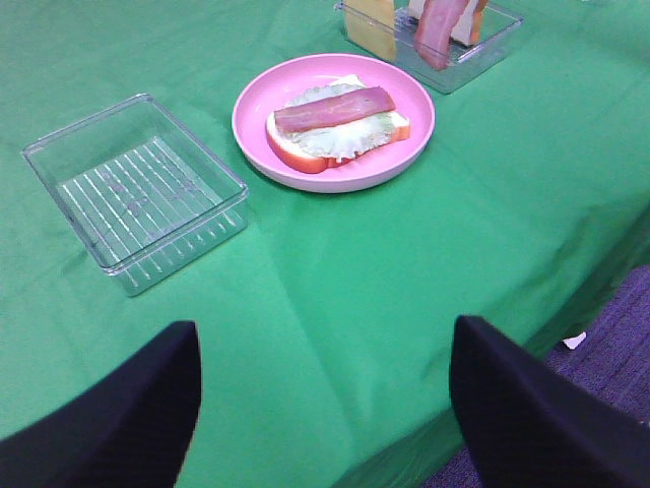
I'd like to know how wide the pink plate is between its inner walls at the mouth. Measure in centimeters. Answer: 19.5 cm
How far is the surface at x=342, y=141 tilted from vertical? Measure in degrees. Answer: 80 degrees
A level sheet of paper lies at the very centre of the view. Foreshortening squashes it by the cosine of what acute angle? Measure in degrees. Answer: 38 degrees
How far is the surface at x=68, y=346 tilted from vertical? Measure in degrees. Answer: 90 degrees
